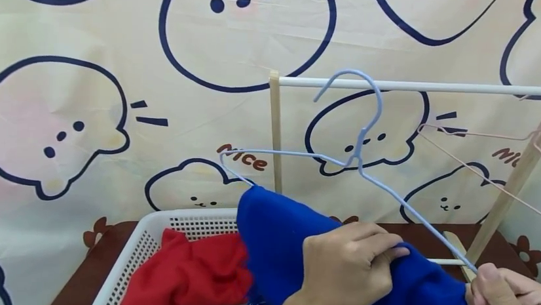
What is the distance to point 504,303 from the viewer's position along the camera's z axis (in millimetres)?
212

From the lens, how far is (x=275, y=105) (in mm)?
445

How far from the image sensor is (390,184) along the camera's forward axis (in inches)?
28.02

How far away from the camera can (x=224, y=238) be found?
668mm

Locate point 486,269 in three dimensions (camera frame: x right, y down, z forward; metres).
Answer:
(0.176, 0.106, 0.224)

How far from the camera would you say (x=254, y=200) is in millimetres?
404

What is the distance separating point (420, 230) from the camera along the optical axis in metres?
0.779

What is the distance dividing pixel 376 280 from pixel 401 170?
0.489 meters

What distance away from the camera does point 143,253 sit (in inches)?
24.93

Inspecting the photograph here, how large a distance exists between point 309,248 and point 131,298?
0.390 m

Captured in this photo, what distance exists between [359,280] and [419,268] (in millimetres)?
76

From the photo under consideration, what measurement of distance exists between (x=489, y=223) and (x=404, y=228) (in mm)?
247

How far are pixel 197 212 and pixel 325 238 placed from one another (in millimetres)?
478

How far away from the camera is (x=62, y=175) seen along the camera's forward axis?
2.054 feet

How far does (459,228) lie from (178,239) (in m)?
0.696

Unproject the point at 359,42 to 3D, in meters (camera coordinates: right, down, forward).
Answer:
(0.146, -0.201, 0.524)

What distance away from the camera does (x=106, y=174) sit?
73.9cm

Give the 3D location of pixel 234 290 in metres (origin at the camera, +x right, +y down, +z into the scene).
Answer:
(-0.065, 0.275, 0.553)
